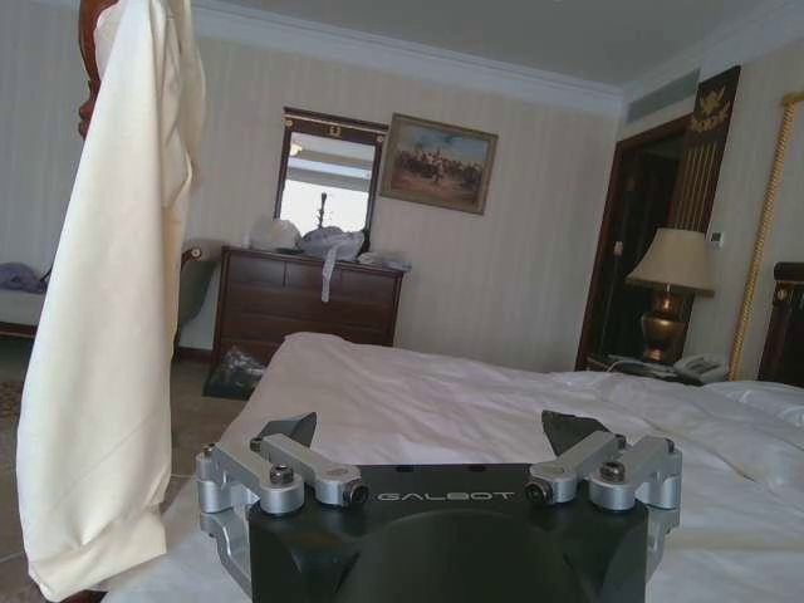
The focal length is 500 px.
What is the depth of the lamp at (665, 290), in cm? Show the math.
Actual size ≈ 57.0 cm
Edges: (642, 328), (702, 234)
Size in pixels = √((702 − 642)² + (328 − 234)²) = 112 px
Distance from the camera = focal length × actual size ÷ size in pixels = 500 × 57.0 ÷ 112 = 254.5 cm
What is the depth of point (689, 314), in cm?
281.7
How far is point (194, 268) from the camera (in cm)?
297.5
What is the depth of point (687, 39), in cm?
296.5
